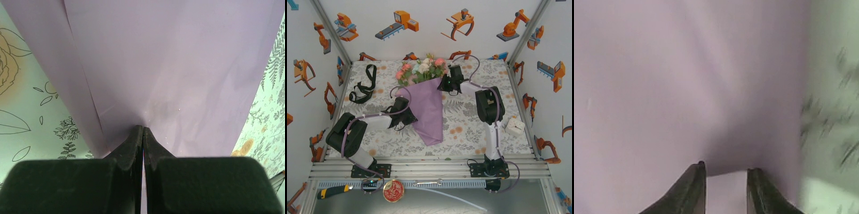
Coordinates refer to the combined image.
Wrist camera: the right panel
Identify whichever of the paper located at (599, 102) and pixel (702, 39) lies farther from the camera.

the paper located at (599, 102)

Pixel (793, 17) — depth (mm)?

approx. 134 mm

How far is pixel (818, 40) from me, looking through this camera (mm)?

approx. 138 mm

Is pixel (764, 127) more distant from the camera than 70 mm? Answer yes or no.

yes

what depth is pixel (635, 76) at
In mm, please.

approx. 157 mm

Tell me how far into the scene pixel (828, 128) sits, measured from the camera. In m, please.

approx. 0.14 m

